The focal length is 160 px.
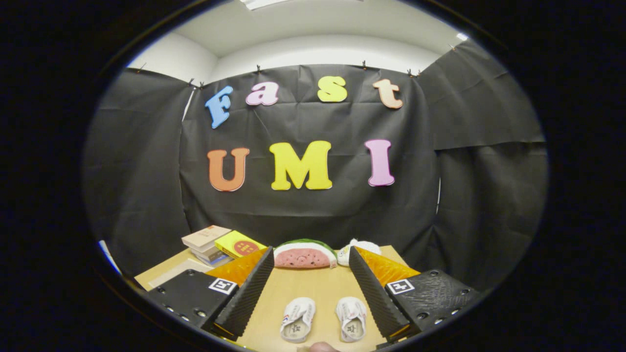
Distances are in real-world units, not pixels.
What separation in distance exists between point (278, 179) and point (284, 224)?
30.3 centimetres

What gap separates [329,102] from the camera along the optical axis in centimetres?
87.0

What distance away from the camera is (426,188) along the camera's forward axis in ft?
2.79

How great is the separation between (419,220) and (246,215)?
1117 mm

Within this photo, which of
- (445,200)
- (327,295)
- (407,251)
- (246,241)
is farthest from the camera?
(407,251)

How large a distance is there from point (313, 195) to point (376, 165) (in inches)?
16.30

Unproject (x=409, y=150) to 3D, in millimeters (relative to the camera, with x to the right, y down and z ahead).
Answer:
(581, -207, 866)

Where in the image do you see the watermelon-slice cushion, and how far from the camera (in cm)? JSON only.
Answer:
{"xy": [304, 254], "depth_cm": 57.8}

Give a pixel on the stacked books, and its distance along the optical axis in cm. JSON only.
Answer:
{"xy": [205, 242], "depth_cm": 55.0}

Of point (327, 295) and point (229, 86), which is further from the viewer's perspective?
point (229, 86)

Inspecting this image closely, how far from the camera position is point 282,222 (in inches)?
34.34

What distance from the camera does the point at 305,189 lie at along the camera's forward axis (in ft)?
2.88

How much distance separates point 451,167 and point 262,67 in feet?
5.22

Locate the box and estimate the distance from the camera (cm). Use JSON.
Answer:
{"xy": [239, 244], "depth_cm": 62.1}

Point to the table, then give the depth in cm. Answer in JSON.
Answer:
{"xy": [313, 286], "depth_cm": 45.4}

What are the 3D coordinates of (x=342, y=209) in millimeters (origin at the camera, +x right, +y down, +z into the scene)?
(140, 195, 865)

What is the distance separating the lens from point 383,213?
86.7 centimetres

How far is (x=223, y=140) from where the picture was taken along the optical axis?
894mm

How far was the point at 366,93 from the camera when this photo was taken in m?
0.87

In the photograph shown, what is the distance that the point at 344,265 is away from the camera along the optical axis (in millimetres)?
597

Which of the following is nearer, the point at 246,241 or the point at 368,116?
the point at 246,241
